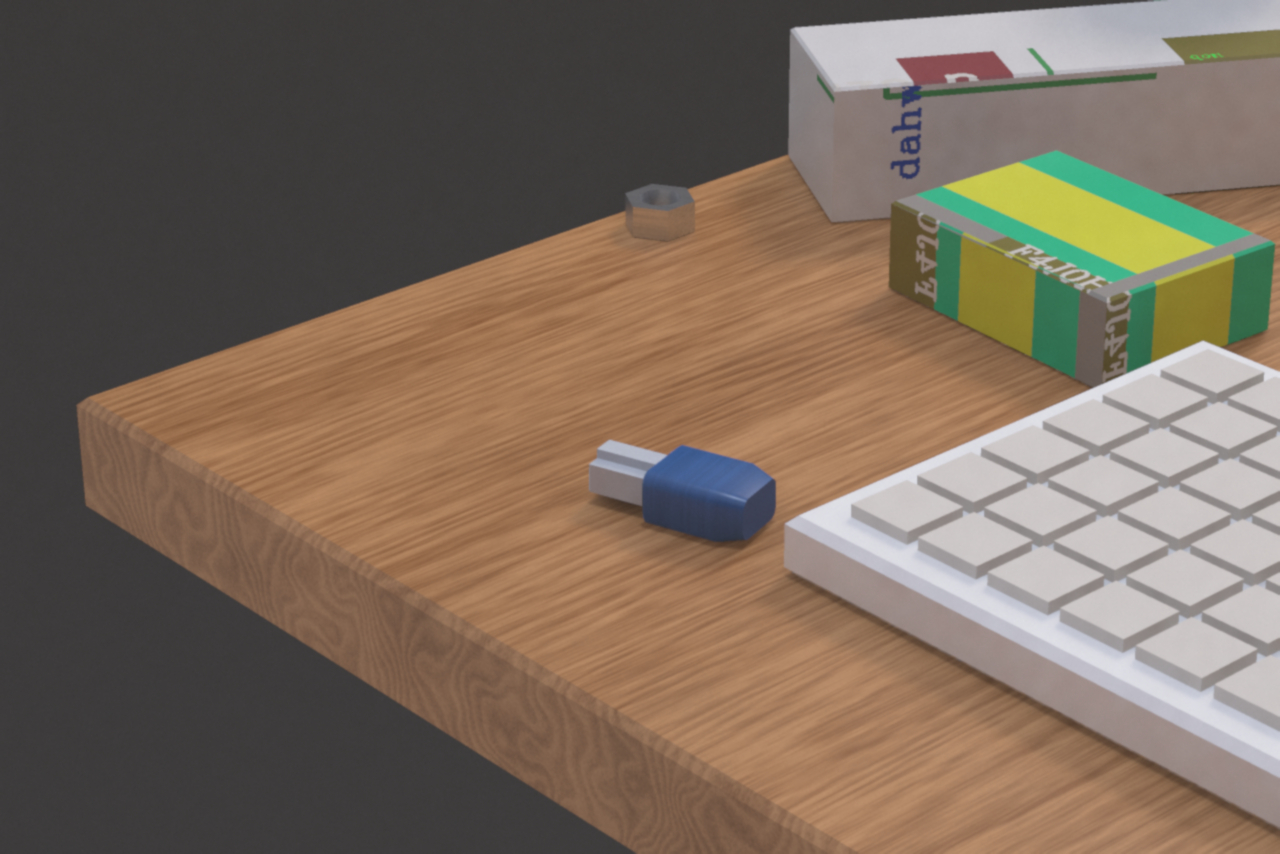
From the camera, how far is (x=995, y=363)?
76.3 centimetres

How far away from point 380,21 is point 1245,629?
65.5 centimetres

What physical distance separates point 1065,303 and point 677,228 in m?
0.121

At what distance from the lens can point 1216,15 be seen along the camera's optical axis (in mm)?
868

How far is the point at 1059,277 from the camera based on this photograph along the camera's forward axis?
2.459 ft

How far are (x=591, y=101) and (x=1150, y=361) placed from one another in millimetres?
569

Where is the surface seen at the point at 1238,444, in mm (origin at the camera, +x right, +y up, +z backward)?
(126, -4, -688)

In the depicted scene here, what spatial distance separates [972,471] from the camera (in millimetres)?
677

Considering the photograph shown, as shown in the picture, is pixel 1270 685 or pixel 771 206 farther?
pixel 771 206

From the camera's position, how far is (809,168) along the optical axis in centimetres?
85.6

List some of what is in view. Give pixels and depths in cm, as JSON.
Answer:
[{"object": "plug", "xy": [687, 489], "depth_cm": 68.3}]

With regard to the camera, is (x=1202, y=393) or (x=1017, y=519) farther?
(x=1202, y=393)

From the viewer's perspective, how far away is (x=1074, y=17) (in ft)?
2.847

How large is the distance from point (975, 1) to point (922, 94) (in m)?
0.617

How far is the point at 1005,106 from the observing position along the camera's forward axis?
83.3cm

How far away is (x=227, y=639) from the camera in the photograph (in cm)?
126.1

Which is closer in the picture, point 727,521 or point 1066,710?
point 1066,710

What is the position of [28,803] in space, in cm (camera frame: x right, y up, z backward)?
(-22.8, -14.0, -122.2)
